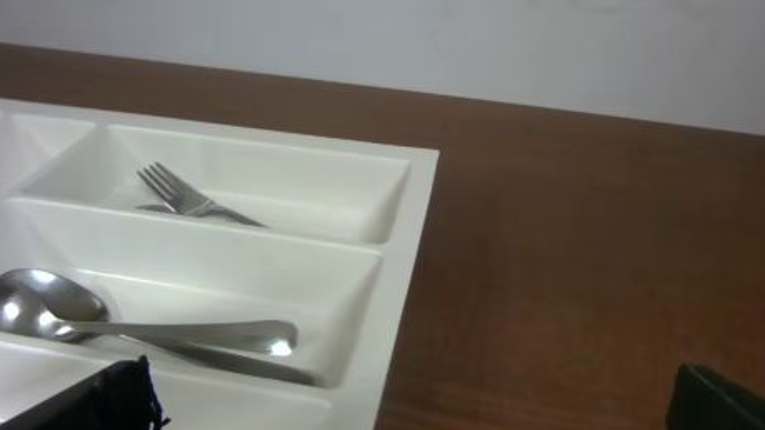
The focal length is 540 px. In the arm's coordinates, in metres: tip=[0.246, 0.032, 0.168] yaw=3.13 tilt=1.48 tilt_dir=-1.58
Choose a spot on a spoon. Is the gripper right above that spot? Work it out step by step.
Spoon: pixel (35, 295)
Going straight down, the gripper lands: below the picture
Offset right in the picture ≈ -0.214 m
Offset up in the picture ≈ 0.169 m
Picture right, in the arm's axes = (cos(yaw), sin(yaw)) = (cos(3.13), sin(3.13)) = (-1.000, 0.012)
Picture up, in the arm's axes = (-sin(yaw), cos(yaw)) = (-0.012, -1.000)
Move = offset right * picture right + offset up * picture up = -0.214 * (-1.000, 0.012) + 0.169 * (-0.012, -1.000) = (0.212, -0.172) m
Target = tip + move = (0.246, 0.032) + (0.212, -0.172) = (0.458, -0.140) m
Distance to move = sqrt(0.212^2 + (-0.172)^2) = 0.273 m
Lined up (within 0.02 m)? 0.273 >= 0.02, so no
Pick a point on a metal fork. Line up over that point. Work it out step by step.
Metal fork: pixel (175, 192)
Going straight down, the gripper lands: below the picture
Offset right in the picture ≈ -0.188 m
Offset up in the picture ≈ 0.305 m
Picture right, in the arm's axes = (cos(yaw), sin(yaw)) = (cos(3.13), sin(3.13)) = (-1.000, 0.012)
Picture up, in the arm's axes = (-sin(yaw), cos(yaw)) = (-0.012, -1.000)
Move = offset right * picture right + offset up * picture up = -0.188 * (-1.000, 0.012) + 0.305 * (-0.012, -1.000) = (0.184, -0.307) m
Target = tip + move = (0.246, 0.032) + (0.184, -0.307) = (0.430, -0.275) m
Distance to move = sqrt(0.184^2 + (-0.307)^2) = 0.358 m
Lined up before the move (within 0.02 m)? 0.358 >= 0.02, so no
